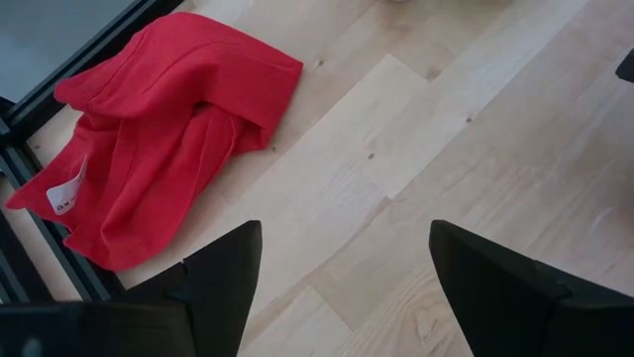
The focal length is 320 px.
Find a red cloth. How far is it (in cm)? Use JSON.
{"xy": [181, 102], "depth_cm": 25.9}
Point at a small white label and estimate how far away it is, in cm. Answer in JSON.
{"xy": [60, 193], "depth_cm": 25.9}
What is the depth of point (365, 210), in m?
0.256
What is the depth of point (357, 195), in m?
0.260
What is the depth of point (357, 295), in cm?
24.2
